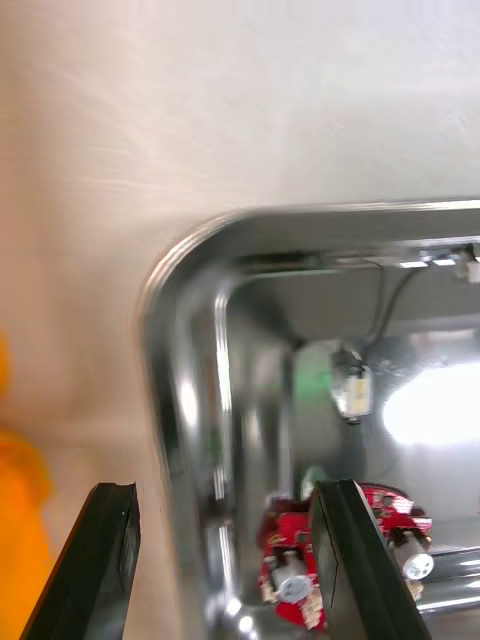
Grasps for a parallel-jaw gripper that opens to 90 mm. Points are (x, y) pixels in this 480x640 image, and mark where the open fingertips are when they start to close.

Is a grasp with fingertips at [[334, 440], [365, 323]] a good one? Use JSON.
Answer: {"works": true}

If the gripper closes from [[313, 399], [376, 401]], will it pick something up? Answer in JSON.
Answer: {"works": true}

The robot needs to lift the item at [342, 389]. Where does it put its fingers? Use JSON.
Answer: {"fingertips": [[312, 383], [385, 387]]}

